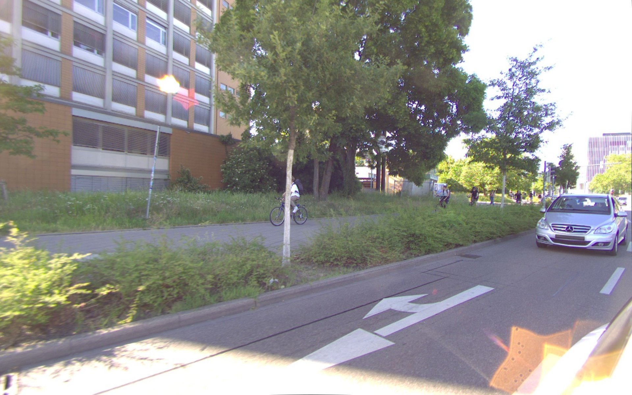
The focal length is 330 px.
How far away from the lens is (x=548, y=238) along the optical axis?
913cm

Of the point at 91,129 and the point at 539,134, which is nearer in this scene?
the point at 539,134

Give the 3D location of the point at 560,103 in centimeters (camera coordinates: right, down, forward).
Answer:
(911, -319, 1197)

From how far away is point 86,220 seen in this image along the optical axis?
357 inches

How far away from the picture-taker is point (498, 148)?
14.3m

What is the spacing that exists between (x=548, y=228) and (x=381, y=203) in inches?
423

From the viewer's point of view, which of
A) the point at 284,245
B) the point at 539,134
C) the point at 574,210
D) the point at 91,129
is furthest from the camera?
the point at 91,129

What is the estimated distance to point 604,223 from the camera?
27.4 feet

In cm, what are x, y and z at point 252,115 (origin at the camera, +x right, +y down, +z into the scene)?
(-108, -138, 602)

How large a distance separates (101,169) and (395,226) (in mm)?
16868

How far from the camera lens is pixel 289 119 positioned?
577 cm

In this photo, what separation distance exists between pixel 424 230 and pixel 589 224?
180 inches

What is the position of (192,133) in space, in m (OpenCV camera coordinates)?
(-8.38, -4.09, 22.93)

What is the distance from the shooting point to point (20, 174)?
47.7ft

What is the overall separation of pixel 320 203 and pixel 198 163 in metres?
10.9

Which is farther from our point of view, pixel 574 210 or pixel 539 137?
pixel 539 137

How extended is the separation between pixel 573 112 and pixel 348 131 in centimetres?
885

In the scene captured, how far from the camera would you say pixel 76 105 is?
16394 millimetres

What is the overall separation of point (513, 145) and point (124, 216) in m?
14.6

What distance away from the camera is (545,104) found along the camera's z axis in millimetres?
12144

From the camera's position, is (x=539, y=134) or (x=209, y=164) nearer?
(x=539, y=134)

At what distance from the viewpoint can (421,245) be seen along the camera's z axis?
7961 millimetres

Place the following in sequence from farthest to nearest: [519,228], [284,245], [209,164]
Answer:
[209,164]
[519,228]
[284,245]
